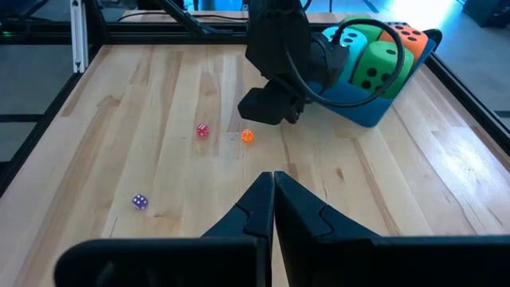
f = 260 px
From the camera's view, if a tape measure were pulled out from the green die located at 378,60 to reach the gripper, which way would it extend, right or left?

Left

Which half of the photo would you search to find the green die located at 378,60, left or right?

Right

